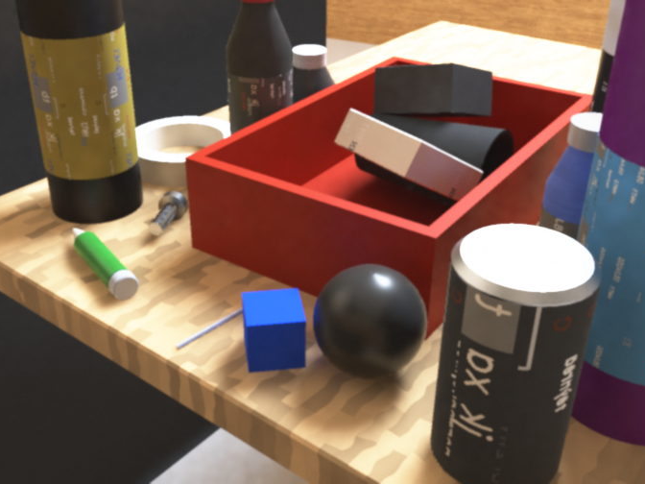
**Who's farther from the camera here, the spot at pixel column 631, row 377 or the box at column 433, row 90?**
the box at column 433, row 90

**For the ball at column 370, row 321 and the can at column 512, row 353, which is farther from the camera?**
the ball

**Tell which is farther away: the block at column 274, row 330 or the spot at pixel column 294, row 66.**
the spot at pixel column 294, row 66

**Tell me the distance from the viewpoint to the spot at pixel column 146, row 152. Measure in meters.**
roughly 0.695m

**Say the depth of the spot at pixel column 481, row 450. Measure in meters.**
roughly 0.378m

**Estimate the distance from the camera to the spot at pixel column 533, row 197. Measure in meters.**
roughly 0.608m

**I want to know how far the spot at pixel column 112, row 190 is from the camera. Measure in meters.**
roughly 0.621m

